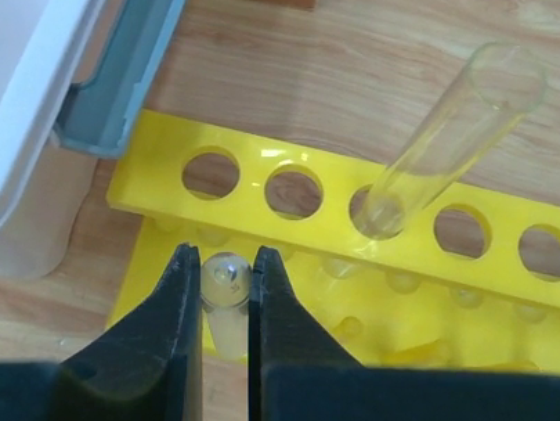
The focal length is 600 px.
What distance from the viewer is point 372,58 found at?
0.348m

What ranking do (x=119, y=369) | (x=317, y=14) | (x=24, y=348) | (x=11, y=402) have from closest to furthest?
(x=11, y=402) → (x=119, y=369) → (x=24, y=348) → (x=317, y=14)

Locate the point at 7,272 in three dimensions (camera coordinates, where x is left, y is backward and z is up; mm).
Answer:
(121, -258, -27)

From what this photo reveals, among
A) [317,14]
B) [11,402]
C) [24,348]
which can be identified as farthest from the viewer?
[317,14]

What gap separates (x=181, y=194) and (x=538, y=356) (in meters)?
0.189

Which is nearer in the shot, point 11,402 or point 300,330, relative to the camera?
point 11,402

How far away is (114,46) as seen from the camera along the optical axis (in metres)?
0.204

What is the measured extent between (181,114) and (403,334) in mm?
163

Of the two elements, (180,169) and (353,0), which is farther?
(353,0)

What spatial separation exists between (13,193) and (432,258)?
0.468ft

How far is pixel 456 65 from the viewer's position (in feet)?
1.153

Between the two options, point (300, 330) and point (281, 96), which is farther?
point (281, 96)

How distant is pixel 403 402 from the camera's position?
0.111 ft

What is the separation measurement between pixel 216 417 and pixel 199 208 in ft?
0.569

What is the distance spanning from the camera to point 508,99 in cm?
13.3

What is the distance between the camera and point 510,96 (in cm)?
13.3

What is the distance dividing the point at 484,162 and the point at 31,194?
239 millimetres

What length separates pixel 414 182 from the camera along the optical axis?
0.179m

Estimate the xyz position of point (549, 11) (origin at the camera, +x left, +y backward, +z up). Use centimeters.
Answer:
(-16.7, -37.0, 12.4)

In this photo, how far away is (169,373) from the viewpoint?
0.244 feet

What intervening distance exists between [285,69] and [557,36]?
0.170m

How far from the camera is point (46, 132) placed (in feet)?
0.550

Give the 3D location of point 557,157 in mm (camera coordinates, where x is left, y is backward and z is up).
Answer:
(-156, -338, 30)
